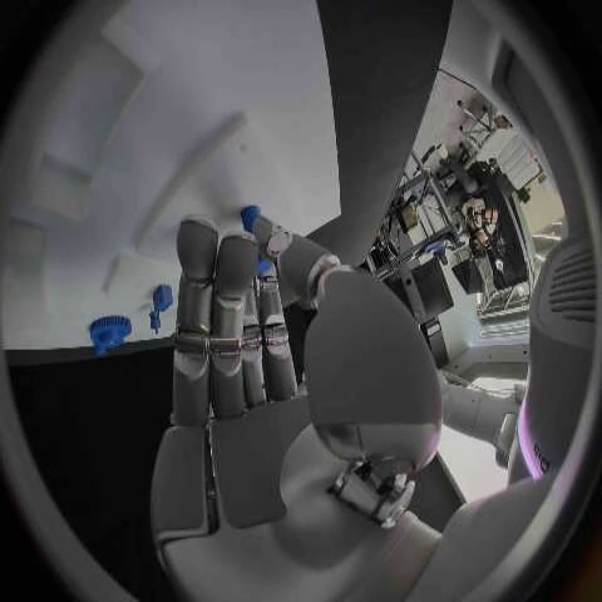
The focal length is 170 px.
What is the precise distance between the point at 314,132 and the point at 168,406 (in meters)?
0.864

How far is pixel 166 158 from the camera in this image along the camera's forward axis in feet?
0.206

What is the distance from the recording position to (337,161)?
5.18 inches

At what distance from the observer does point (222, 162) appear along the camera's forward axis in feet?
0.278

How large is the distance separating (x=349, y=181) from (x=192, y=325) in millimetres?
182

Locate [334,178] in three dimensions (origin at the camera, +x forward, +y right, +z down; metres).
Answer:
(0.146, 0.035, -0.094)

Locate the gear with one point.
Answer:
[109,329]

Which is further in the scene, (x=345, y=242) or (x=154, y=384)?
(x=154, y=384)

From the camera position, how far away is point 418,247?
2.900 ft

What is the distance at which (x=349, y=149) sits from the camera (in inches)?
4.87

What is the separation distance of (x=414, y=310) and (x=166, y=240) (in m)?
1.215

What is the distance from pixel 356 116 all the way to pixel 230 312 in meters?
0.140

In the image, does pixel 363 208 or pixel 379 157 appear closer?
pixel 379 157

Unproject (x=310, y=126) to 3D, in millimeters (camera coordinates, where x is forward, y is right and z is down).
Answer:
(89, 8, -92)

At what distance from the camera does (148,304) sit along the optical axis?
16.5 cm

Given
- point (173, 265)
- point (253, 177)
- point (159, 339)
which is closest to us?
point (253, 177)

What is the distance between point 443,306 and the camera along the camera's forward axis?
34.06 inches

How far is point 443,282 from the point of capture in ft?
2.753
